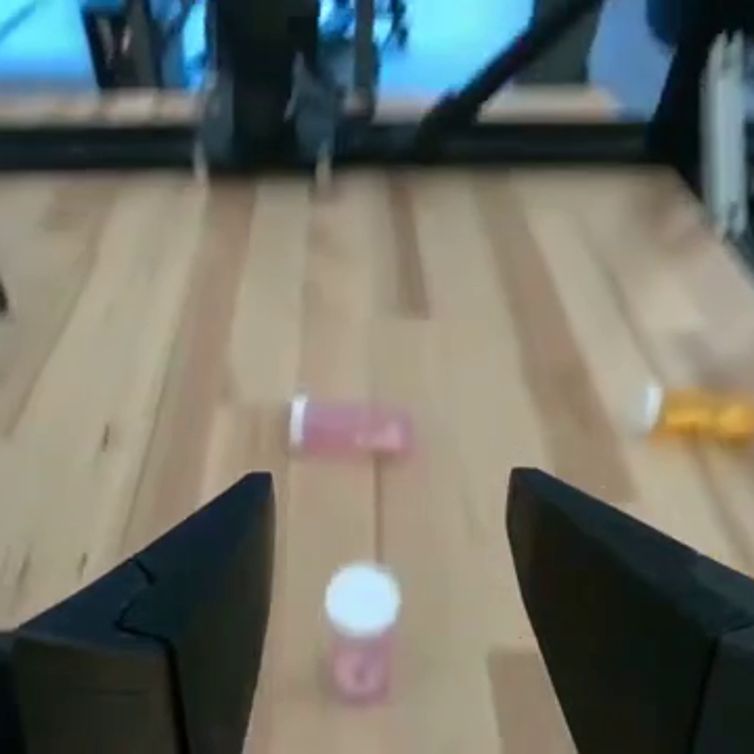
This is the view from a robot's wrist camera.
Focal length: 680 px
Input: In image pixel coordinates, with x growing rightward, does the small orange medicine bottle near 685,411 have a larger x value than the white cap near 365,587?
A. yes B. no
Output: A. yes
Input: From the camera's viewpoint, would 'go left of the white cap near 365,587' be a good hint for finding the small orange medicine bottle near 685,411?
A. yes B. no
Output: B. no
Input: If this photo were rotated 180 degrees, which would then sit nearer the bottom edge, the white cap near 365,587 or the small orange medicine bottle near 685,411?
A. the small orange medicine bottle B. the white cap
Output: A. the small orange medicine bottle
